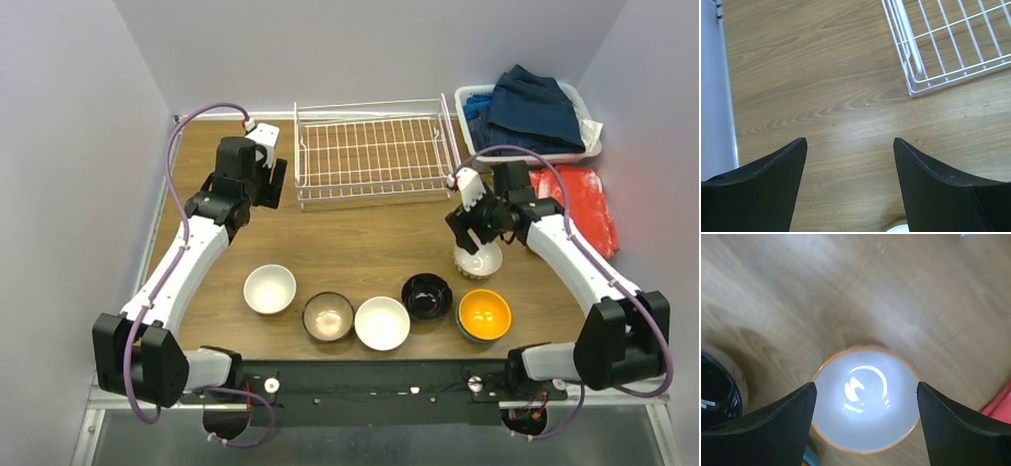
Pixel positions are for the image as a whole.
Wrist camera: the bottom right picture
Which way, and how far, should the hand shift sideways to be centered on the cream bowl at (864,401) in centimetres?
Best guess: 0.5 centimetres to the left.
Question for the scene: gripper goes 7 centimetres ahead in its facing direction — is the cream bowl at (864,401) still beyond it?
no
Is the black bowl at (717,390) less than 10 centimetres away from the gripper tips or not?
no
